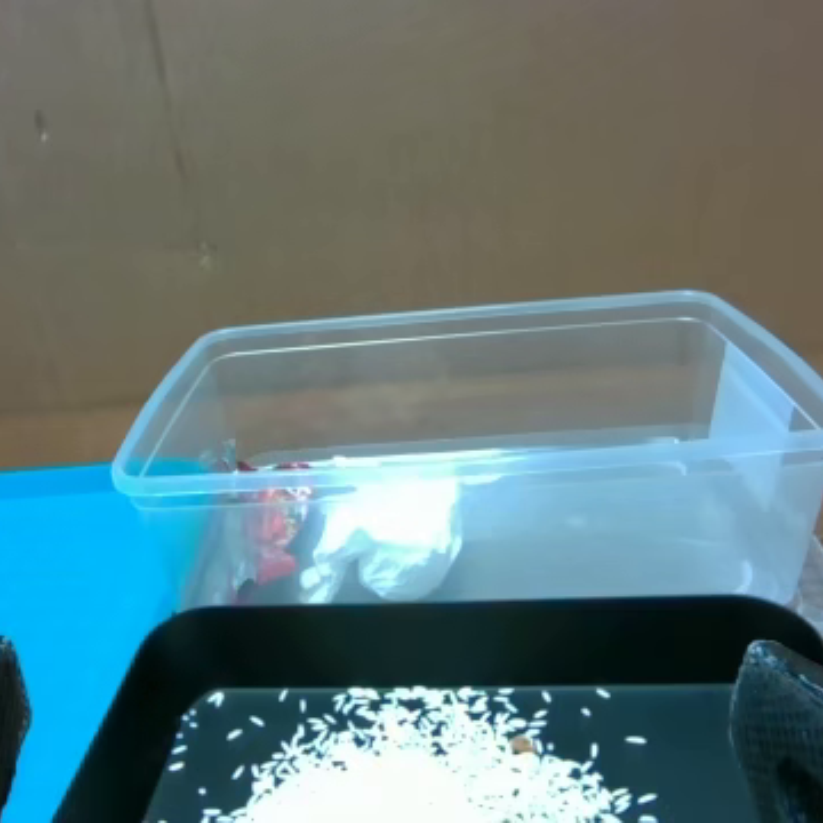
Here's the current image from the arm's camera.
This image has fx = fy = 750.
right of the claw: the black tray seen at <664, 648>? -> Yes.
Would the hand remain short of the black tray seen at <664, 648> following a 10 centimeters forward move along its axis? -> Yes.
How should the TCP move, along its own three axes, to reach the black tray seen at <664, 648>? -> 11.8 centimeters right, 14.5 centimeters down, 16.5 centimeters forward.
